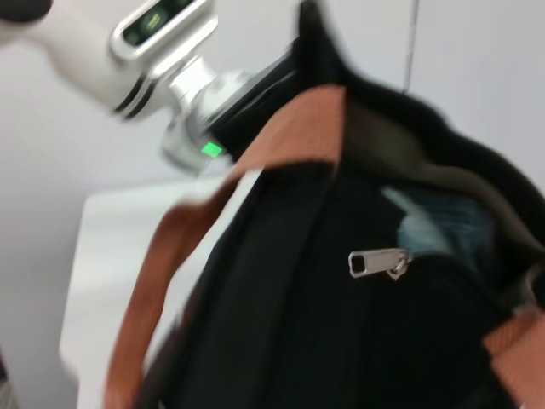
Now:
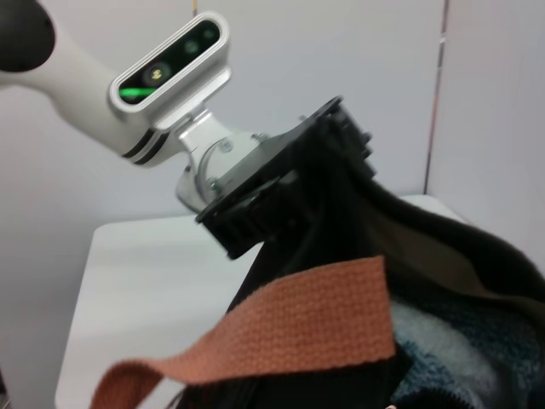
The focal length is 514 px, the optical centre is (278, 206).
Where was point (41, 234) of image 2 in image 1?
[32, 205]
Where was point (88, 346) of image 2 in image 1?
[90, 298]
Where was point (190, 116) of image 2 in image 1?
[181, 62]
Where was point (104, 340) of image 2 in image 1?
[105, 292]
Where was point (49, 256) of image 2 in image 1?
[41, 226]
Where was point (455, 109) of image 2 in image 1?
[424, 69]
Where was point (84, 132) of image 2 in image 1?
[83, 84]
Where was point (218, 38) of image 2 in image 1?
out of view
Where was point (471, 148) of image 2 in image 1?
[440, 105]
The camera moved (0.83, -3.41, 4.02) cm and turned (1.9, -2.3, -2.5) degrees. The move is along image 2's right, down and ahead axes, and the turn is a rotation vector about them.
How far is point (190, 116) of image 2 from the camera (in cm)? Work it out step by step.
Match in image 1: (181, 62)
Lens distortion: small
Without the rotation = (181, 62) rotated by (-1.9, 2.3, 2.5) degrees = (209, 78)
Shift in y = 78 - 116 = -38 px
Pixels from centre = 78 - 206 = -128 px
Depth = (focal length * move down - pixels from centre * move ahead) / shift = (514 * (-3.41) - (-128) * 4.02) / (-38) = (-1752.74 - (-514.56)) / (-38) = -1238.18 / (-38) = 32.6 cm
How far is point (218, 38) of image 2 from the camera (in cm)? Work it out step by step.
Match in image 1: out of view, so can't triangulate
Estimated depth ≈ 30.6 cm
